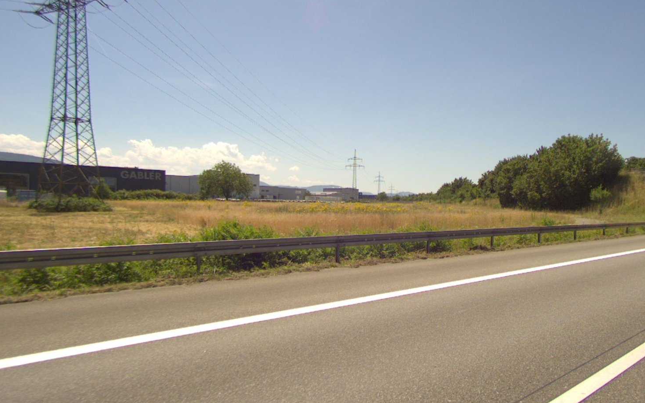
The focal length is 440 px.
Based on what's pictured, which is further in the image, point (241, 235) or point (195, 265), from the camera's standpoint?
point (241, 235)

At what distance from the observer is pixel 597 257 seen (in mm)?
12509

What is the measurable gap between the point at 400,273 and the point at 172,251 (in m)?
4.96

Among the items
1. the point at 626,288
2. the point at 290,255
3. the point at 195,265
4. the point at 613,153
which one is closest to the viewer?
the point at 626,288

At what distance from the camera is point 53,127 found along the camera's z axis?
54.5 metres

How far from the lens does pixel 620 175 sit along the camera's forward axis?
64882 millimetres

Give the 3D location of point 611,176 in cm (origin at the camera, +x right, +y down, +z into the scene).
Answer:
(4412, -364, 6445)

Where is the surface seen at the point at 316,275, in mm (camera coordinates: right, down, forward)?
(-131, 1564, 9664)

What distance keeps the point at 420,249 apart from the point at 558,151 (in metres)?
64.2

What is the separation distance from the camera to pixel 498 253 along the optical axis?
46.1 ft

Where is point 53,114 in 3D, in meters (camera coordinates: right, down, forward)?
(-31.93, -9.92, 54.12)

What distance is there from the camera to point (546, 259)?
1237cm

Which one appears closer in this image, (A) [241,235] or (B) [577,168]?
(A) [241,235]

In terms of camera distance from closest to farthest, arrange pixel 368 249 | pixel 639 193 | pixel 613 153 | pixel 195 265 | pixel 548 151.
pixel 195 265, pixel 368 249, pixel 639 193, pixel 613 153, pixel 548 151

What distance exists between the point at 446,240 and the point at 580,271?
7598mm

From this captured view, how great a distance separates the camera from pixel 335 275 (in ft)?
31.2

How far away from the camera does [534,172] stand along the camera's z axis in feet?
218

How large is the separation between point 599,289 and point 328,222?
571 inches

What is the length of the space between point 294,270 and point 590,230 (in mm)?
24148

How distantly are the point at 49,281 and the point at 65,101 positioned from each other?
166 feet

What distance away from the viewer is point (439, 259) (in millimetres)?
12600

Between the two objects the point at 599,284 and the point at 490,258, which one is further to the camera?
the point at 490,258

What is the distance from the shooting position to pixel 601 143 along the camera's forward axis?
63.1 metres
